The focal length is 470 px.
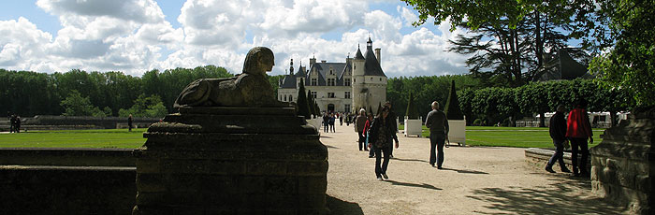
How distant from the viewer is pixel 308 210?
4.44m

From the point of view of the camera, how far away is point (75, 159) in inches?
262

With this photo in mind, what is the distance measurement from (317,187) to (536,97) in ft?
127

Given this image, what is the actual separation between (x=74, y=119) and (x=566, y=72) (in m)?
50.5

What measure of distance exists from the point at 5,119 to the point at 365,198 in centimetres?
5543

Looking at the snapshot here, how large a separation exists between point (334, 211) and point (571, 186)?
424 centimetres

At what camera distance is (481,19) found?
9.55 m

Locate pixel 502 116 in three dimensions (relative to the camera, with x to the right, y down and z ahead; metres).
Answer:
(18.67, 0.95, 49.78)

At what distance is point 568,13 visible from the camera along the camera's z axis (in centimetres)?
852

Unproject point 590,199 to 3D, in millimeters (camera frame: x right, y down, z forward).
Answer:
(3555, 1244, 6281)

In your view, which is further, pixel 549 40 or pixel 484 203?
pixel 549 40

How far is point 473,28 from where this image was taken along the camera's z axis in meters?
9.91

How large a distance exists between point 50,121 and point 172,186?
1828 inches

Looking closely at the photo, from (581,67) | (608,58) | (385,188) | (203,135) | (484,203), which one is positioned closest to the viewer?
(203,135)

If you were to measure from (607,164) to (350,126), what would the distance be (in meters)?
35.1

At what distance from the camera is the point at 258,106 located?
4875mm

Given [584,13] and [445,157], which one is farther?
[445,157]

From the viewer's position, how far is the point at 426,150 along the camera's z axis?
14.2 metres

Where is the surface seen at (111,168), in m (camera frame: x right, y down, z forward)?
(-2.21, 0.63, 4.78)

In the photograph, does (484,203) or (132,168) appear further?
(484,203)

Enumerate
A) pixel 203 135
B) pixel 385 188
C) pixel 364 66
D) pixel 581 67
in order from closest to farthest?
1. pixel 203 135
2. pixel 385 188
3. pixel 581 67
4. pixel 364 66

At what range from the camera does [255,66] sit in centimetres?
503

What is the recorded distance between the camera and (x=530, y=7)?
903cm
